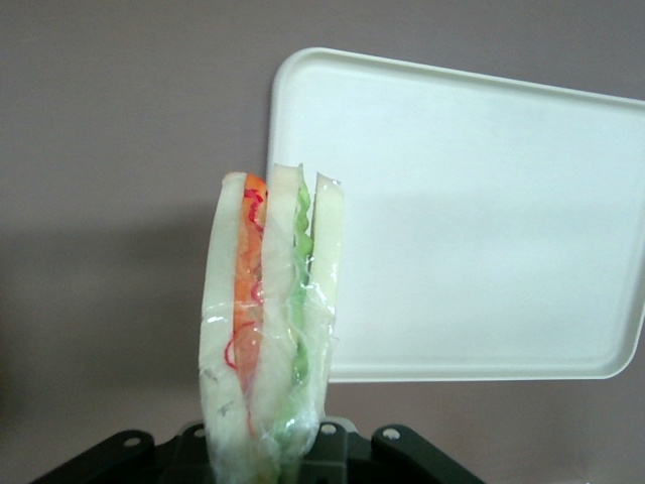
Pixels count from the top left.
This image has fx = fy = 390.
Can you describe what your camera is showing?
A plastic-wrapped sandwich with orange-red and green fillings is at my black gripper, with an empty white tray on a plain greyish surface beyond it.
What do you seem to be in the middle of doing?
I seem to be moving a wrapped sandwich to or from a tray.
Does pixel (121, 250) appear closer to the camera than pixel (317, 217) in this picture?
no
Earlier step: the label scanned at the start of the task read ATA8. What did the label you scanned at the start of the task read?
It read ATA8.
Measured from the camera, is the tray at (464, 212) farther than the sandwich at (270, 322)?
yes
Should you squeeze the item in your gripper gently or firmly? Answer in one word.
Gently
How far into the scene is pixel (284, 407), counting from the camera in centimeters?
10.3 centimeters
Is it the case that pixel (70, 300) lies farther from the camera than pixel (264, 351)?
yes
